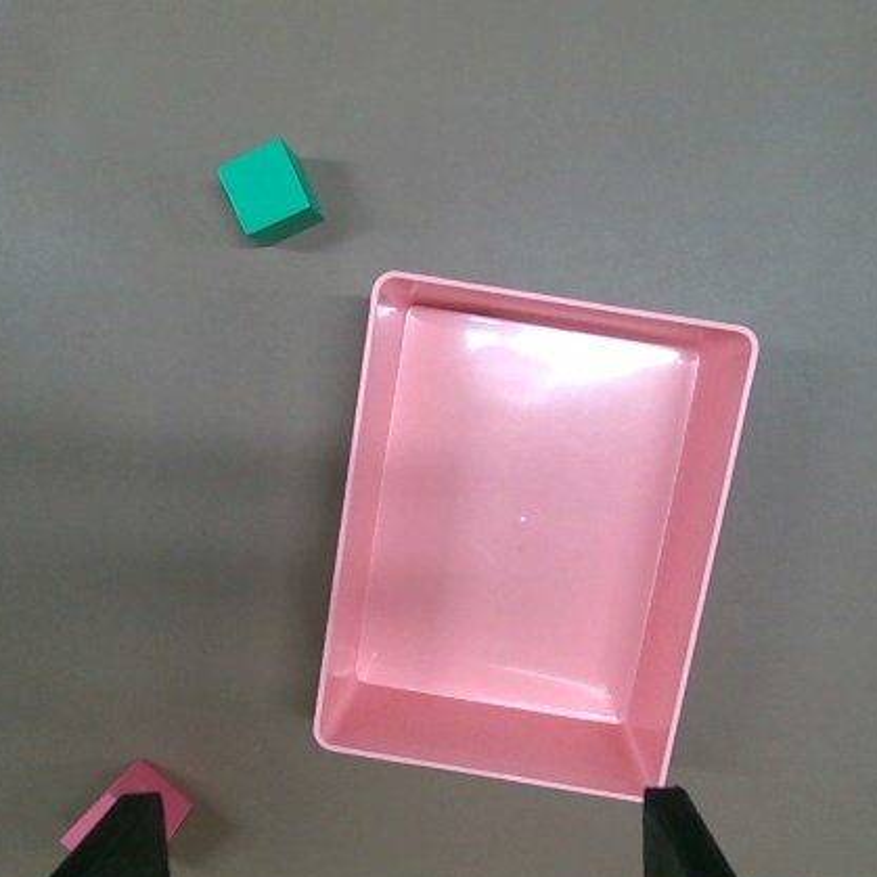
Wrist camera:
In the gripper's forward direction, the gap from the tips to the pink tray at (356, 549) measures 416 millimeters.
The left/right gap between the gripper fingers and the pink tray measures 58 millimeters to the left.
